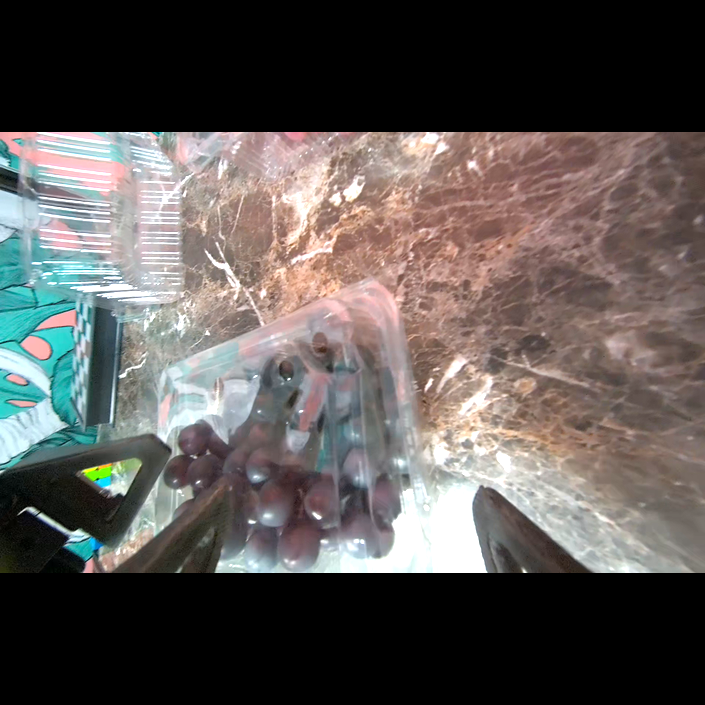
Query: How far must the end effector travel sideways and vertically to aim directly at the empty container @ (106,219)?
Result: Correction is 0.204 m left and 0.093 m up.
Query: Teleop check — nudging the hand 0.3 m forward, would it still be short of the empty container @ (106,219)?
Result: no
